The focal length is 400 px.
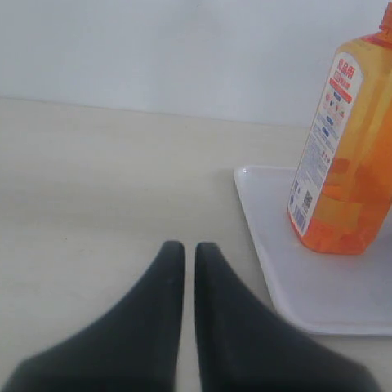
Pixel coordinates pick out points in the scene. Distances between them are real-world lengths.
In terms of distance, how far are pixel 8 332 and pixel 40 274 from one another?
0.193 ft

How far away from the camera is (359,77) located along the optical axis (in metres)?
0.327

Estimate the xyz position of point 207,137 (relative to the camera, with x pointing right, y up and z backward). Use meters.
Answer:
(0.018, 0.090, -0.615)

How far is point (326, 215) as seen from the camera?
1.275ft

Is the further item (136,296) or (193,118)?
(193,118)

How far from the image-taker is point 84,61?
0.616 meters

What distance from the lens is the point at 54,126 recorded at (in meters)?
0.584

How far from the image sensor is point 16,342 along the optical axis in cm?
29.6

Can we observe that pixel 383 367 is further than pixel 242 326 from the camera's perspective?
Yes

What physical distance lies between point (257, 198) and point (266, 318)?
41.4cm

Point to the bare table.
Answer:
(59,204)

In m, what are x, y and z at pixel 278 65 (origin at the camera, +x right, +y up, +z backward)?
(0.131, 0.206, -0.628)

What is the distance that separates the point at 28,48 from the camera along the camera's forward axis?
0.603 m

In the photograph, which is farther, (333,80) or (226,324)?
(333,80)

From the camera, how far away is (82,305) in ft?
1.077

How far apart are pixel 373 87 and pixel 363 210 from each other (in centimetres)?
11.2

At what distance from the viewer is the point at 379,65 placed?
0.315 meters

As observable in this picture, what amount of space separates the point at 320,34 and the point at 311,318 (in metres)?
0.441
